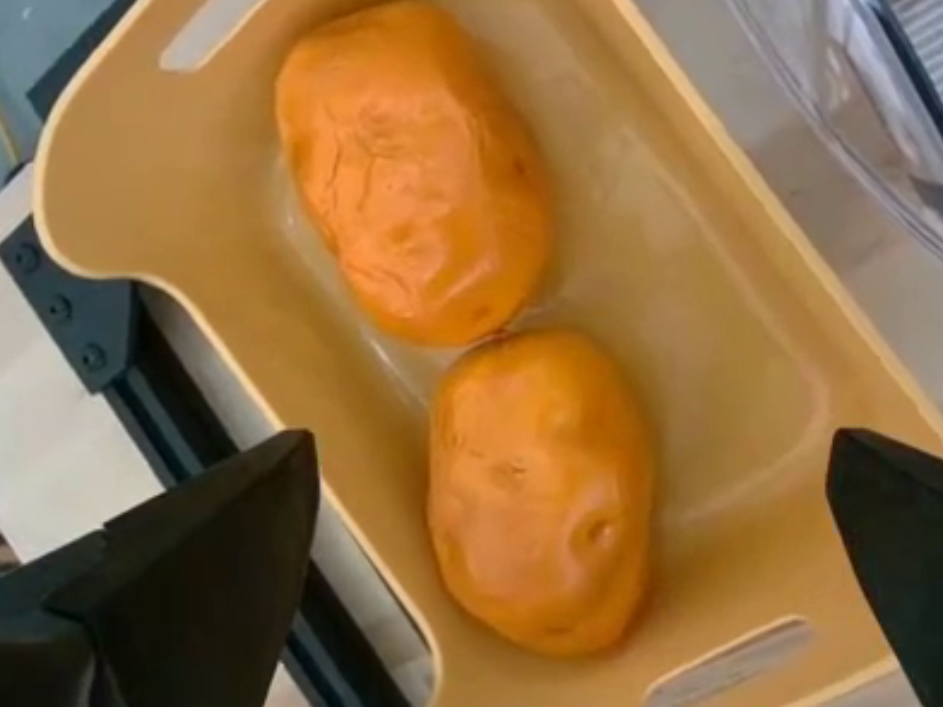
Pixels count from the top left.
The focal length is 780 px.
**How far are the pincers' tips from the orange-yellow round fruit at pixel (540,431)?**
3.6 inches

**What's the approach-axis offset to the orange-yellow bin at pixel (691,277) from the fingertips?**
4.8 inches

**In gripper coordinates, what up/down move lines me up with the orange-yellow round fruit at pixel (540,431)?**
Down 1.4 inches

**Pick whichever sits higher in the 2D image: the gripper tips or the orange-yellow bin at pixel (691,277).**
The orange-yellow bin at pixel (691,277)

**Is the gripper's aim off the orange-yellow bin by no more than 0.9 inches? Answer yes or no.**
No

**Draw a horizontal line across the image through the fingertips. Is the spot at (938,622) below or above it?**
Below

